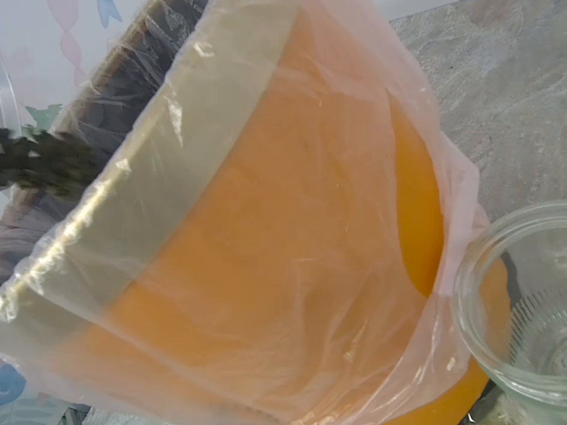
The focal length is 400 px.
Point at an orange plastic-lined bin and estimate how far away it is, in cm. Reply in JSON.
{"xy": [230, 298], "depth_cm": 14.6}
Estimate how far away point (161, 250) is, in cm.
13.0
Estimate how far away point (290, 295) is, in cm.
15.5
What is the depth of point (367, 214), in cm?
16.4
